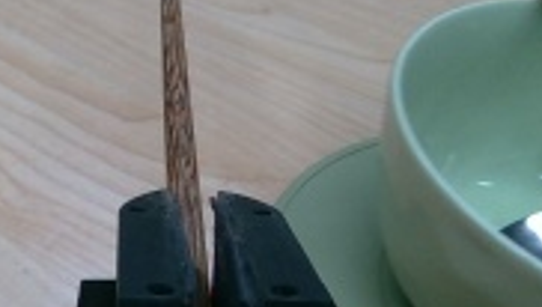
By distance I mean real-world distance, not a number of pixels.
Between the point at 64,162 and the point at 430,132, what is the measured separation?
0.125 meters

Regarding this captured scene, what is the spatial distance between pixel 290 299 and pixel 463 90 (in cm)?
15.3

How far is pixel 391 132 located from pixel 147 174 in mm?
102

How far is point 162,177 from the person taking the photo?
0.235m

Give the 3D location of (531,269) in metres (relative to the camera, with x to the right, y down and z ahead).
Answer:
(0.048, 0.022, 0.131)

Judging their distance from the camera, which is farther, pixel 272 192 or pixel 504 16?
pixel 272 192

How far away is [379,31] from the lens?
0.331 metres

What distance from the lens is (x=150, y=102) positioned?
0.267 metres

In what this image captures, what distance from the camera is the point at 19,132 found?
242mm

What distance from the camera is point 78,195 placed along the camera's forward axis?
22.2 cm

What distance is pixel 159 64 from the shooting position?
11.32 inches

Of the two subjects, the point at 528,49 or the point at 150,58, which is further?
the point at 150,58

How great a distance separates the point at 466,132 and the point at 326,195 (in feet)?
0.157

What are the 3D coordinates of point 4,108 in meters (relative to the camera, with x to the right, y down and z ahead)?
(-0.107, -0.019, 0.251)

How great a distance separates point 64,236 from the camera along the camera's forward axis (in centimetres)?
20.7

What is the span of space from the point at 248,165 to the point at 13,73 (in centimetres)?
11.2

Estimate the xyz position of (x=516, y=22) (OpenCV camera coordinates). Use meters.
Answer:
(0.070, -0.037, 0.213)

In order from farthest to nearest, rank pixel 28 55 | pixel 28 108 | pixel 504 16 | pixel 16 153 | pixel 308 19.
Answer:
1. pixel 308 19
2. pixel 28 55
3. pixel 28 108
4. pixel 16 153
5. pixel 504 16

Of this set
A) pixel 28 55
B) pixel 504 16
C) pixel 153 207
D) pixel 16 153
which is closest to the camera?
pixel 153 207

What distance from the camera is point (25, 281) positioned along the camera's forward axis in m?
0.190

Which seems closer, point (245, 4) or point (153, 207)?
point (153, 207)

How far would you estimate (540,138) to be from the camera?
0.228 m

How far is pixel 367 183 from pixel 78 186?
0.337 ft
